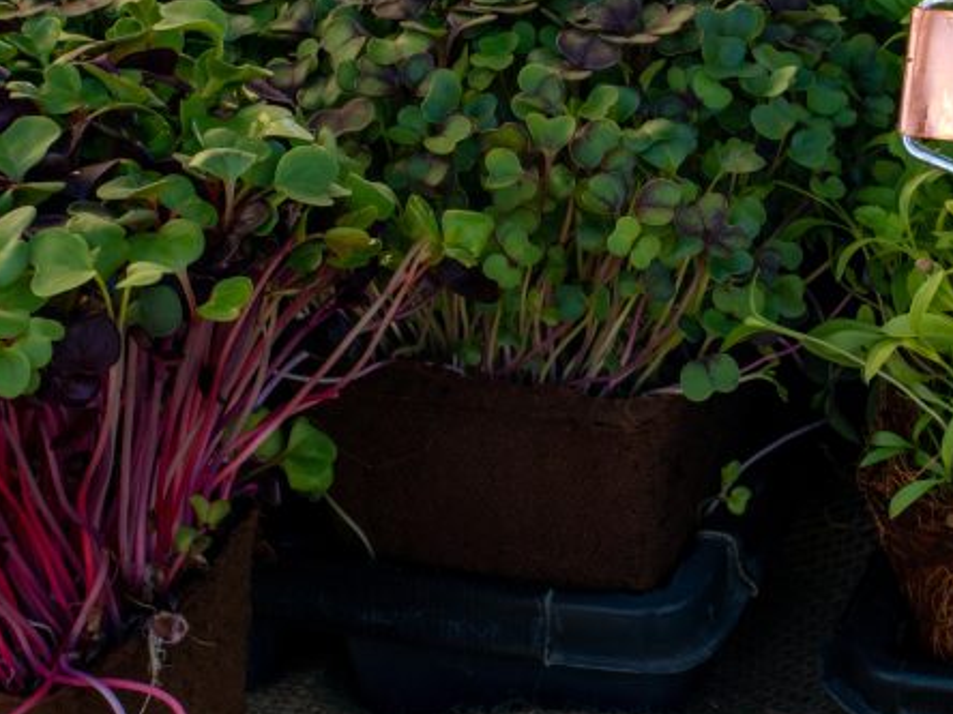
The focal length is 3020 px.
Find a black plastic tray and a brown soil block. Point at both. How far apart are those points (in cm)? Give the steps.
Black plastic tray: pixel (509, 627), depth ~ 75.6 cm
Brown soil block: pixel (529, 474), depth ~ 74.6 cm
Difference in the image plane ~ 4.0 cm
Depth difference = 75.6 - 74.6 = 1.0 cm
Distance = sqrt(difference in the image plane**2 + depth difference**2) = sqrt(4.0**2 + 1.0**2) = 4.1 cm
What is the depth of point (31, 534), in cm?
63.5
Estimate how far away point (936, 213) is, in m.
0.730
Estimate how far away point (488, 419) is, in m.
0.740
